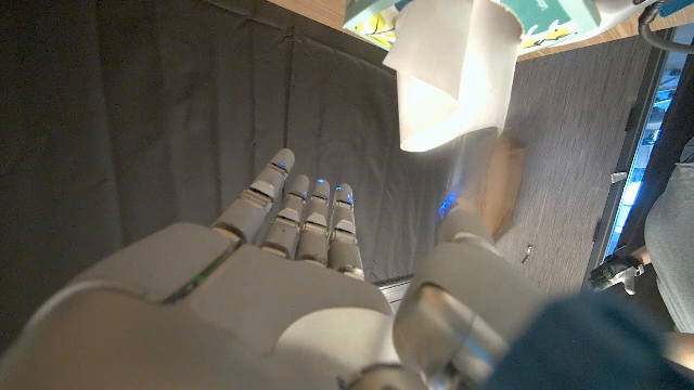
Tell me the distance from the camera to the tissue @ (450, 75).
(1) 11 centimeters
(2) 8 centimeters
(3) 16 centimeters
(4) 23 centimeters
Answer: 1
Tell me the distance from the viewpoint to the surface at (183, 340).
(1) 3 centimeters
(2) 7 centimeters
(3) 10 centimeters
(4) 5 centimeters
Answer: 4
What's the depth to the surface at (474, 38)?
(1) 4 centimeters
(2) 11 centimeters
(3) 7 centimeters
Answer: 2
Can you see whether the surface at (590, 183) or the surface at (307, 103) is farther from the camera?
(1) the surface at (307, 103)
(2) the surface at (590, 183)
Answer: 2
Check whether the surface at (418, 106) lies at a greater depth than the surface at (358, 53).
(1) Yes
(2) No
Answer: 2
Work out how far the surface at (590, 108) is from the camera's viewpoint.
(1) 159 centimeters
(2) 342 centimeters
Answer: 1
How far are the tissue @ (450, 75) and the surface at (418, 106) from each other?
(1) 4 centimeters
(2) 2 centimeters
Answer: 2
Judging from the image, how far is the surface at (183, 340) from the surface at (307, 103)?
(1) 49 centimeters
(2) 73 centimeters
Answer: 2
